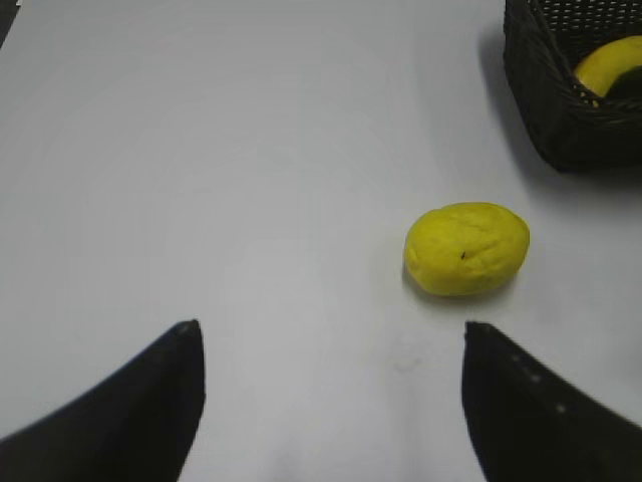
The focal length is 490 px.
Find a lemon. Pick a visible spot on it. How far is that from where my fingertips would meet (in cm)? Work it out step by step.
Where the fingertips would meet: pixel (332, 360), depth ≈ 12.0 cm
Lemon: pixel (466, 247), depth ≈ 31.3 cm
Forward = object depth - fingertip depth = 31.3 - 12.0 = 19.3 cm
Right of the fingertips ≈ 8.8 cm
Down from the fingertips ≈ -1.9 cm
Straight-line distance = sqrt(forward^2 + right^2 + down^2) = sqrt(19.3^2 + 8.8^2 + (-1.9)^2) = 21.3 cm
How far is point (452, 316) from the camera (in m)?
0.35
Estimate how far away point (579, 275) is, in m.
0.36
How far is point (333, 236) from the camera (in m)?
0.38
